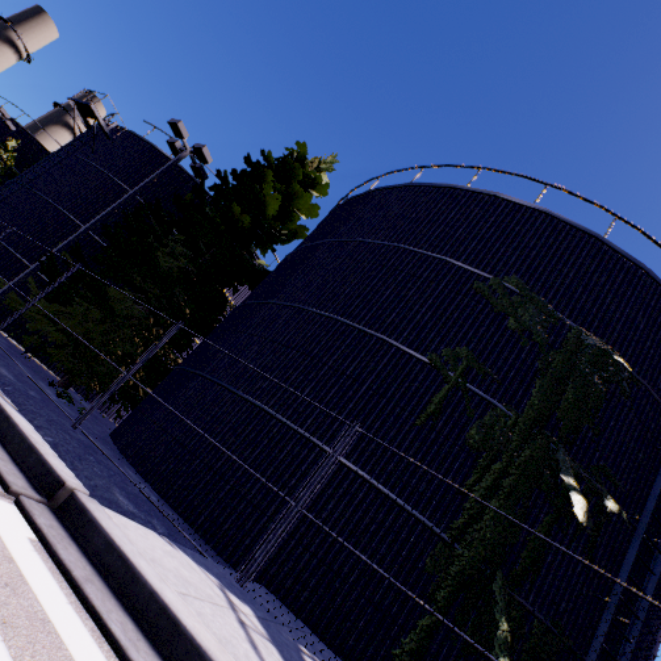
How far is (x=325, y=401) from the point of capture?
9663 millimetres

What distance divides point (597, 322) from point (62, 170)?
1005 inches

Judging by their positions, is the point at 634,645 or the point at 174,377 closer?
the point at 634,645

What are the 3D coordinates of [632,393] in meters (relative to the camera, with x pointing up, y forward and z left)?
(-1.57, 10.50, -7.34)

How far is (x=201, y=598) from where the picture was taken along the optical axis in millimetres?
3709

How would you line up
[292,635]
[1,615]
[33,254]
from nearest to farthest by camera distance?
[1,615]
[292,635]
[33,254]

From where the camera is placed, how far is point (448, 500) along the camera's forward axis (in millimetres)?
8482

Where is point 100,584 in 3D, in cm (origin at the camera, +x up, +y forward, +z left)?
(-186, 290, 169)

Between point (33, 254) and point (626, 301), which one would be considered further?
point (33, 254)

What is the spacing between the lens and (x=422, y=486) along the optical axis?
8.55 metres

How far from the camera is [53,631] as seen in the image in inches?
84.0

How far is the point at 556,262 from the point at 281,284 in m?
7.92

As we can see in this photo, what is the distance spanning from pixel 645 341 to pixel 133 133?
25.7m

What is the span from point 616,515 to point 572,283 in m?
5.67

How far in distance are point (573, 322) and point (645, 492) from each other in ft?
14.0

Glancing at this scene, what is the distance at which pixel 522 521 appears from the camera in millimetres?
8483

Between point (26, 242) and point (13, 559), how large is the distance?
73.3 ft

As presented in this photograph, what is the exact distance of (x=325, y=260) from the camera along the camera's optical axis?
44.3ft

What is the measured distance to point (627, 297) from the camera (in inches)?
450

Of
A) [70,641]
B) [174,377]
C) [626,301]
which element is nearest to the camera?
[70,641]

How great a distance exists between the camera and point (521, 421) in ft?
30.7

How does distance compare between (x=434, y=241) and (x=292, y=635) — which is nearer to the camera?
(x=292, y=635)

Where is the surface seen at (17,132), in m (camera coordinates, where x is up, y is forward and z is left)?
(16.22, 34.47, 25.74)
